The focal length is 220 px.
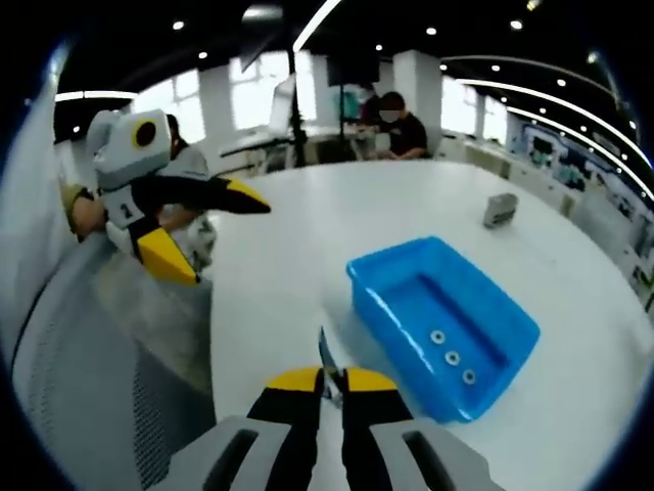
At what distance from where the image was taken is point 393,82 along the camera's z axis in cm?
310.1

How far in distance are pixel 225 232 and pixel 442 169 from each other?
80.4 cm

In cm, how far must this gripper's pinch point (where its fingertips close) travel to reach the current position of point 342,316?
9.3

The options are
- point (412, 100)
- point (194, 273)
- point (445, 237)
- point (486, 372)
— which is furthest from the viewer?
point (412, 100)

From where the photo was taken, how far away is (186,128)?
2739mm

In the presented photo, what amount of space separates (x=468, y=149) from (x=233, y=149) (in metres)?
3.02

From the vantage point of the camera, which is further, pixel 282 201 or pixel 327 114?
pixel 327 114

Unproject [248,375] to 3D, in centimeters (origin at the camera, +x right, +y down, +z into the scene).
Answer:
(-7.2, 10.3, 16.4)

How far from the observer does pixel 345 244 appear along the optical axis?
31.8cm

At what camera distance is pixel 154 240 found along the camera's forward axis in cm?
10.4

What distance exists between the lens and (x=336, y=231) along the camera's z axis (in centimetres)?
34.8

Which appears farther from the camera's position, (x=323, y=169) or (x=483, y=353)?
(x=323, y=169)

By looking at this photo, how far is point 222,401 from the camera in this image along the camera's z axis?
141 millimetres

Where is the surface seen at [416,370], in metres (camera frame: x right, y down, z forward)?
(0.064, 0.081, 0.137)

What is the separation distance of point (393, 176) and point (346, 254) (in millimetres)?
420

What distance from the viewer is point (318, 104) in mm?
3233

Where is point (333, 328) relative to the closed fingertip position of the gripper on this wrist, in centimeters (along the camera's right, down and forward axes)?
(0.0, 0.5, 8.0)

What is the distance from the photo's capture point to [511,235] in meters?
0.34

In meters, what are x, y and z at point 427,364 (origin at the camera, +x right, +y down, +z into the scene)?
(0.065, 0.069, 0.122)

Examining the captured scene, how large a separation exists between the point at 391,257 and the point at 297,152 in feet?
2.59

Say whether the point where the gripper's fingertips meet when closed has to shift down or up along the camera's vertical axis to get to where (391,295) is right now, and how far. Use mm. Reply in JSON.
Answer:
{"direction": "up", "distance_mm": 23}

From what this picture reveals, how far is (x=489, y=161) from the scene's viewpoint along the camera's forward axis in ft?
7.22

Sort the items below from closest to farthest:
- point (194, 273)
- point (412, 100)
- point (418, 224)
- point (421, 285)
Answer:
point (194, 273) → point (421, 285) → point (418, 224) → point (412, 100)

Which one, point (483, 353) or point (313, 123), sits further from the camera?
point (313, 123)

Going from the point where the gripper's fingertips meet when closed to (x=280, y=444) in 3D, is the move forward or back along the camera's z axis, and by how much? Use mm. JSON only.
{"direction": "back", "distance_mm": 82}

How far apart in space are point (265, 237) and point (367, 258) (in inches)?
7.83

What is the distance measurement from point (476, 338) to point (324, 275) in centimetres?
19.3
